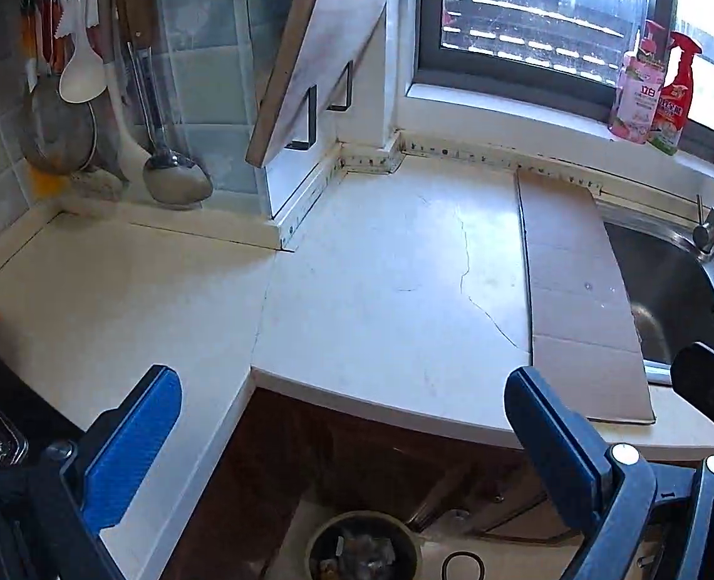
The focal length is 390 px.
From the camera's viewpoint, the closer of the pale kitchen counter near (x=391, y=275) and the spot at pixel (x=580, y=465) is the spot at pixel (x=580, y=465).
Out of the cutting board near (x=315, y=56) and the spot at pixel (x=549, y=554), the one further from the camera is the spot at pixel (x=549, y=554).
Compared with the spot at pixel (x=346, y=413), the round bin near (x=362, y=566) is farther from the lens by 290 mm.
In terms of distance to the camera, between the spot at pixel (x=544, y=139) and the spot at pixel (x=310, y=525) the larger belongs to the spot at pixel (x=310, y=525).
